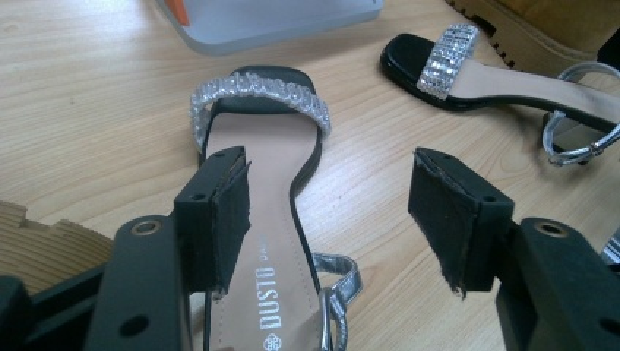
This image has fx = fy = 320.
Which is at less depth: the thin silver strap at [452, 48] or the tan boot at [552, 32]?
thin silver strap
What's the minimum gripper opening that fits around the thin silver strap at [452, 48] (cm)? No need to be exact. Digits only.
3
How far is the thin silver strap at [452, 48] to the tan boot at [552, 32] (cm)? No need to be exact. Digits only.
15
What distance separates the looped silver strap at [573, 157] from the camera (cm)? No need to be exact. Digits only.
28
